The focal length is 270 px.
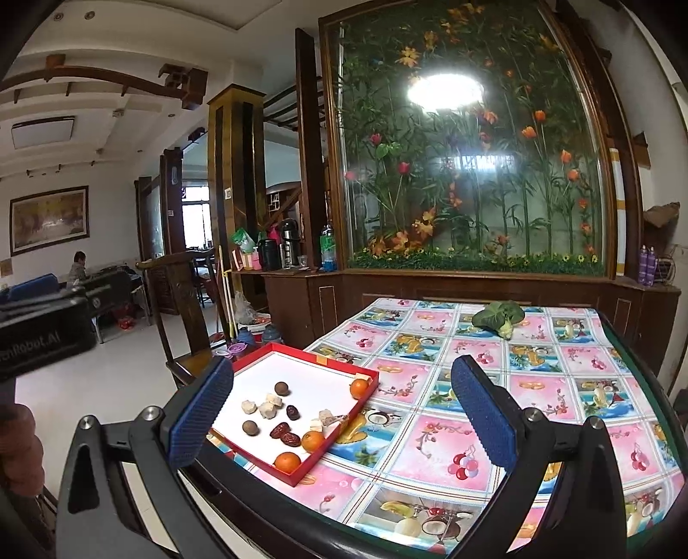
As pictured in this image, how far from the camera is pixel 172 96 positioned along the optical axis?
1.564 metres

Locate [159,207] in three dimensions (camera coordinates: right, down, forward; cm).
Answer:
(-298.4, -125.2, 349.1)

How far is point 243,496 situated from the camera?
22.0 centimetres

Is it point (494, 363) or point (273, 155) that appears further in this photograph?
point (273, 155)

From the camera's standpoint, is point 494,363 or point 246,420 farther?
point 494,363

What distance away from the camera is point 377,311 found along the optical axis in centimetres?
83.8

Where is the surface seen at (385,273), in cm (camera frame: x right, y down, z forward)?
(27.9, -6.3, 162.8)

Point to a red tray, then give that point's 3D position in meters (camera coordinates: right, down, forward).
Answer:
(331, 363), at (-0.018, 0.156, 0.507)

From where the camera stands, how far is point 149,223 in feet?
12.284

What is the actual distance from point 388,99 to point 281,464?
1.892 m

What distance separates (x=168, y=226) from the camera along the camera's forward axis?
3.163 meters

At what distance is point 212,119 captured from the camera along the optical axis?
6.827 ft

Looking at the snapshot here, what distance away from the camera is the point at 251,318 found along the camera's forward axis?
2.103 meters

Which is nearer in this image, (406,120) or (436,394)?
(436,394)

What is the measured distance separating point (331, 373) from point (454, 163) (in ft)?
4.647

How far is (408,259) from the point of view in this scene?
1.622 m

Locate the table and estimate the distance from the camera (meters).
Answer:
(538, 387), 0.356 meters

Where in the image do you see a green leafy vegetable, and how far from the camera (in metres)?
(499, 315), 0.579 metres

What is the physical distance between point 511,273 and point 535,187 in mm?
537

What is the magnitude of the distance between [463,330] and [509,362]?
20.5 cm
